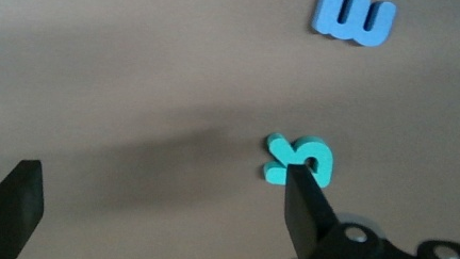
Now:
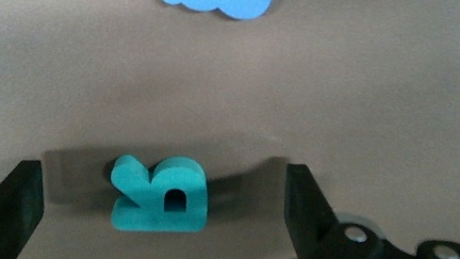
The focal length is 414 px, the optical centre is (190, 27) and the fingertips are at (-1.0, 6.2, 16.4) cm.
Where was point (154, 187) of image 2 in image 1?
[297, 156]
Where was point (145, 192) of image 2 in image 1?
[291, 158]
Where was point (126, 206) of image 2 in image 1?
[276, 167]
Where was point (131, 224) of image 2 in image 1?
[278, 179]
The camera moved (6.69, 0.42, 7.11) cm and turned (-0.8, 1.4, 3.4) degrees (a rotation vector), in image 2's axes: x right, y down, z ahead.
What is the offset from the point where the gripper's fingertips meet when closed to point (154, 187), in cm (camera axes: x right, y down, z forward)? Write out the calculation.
Match in image 1: (297, 156)
Lens distortion: small
With the camera's turn undone = (297, 156) rotated by (0.8, -1.4, -3.4) degrees = (293, 143)
Parallax in x = 293 − 154 = 139 px
Pixels from centre = 293 − 190 = 103 px
Depth = (focal length × move right − pixels from centre × move ahead) / parallax = (414 × 6.69 − 103 × 7.11) / 139 = (2769.66 − 732.33) / 139 = 2037.33 / 139 = 14.7 cm
Right of the camera = (x − centre x) × depth / focal length = (154 − 190) × 14.7 / 414 = -1.3 cm
Down from the camera = (y − centre y) × depth / focal length = (187 − 27) × 14.7 / 414 = 5.7 cm
Offset = (right, down, depth) − fingertips = (-1.3, 5.7, 14.7) − (-1.0, 6.2, 16.4) = (-0.3, -0.5, -1.7) cm
If I closed now, would that point be between the fingertips? yes
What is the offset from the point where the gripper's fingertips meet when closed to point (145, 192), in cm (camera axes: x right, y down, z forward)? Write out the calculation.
Match in image 1: (291, 158)
Lens distortion: small
With the camera's turn undone = (291, 158) rotated by (0.8, -1.4, -3.4) degrees = (287, 145)
Parallax in x = 287 − 145 = 142 px
Pixels from centre = 287 − 190 = 97 px
Depth = (focal length × move right − pixels from centre × move ahead) / parallax = (414 × 6.69 − 97 × 7.11) / 142 = (2769.66 − 689.67) / 142 = 2079.99 / 142 = 14.6 cm
Right of the camera = (x − centre x) × depth / focal length = (145 − 190) × 14.6 / 414 = -1.6 cm
Down from the camera = (y − centre y) × depth / focal length = (192 − 27) × 14.6 / 414 = 5.8 cm
Offset = (right, down, depth) − fingertips = (-1.6, 5.8, 14.6) − (-1.0, 6.2, 16.4) = (-0.6, -0.4, -1.8) cm
If I closed now, would that point be between the fingertips? yes
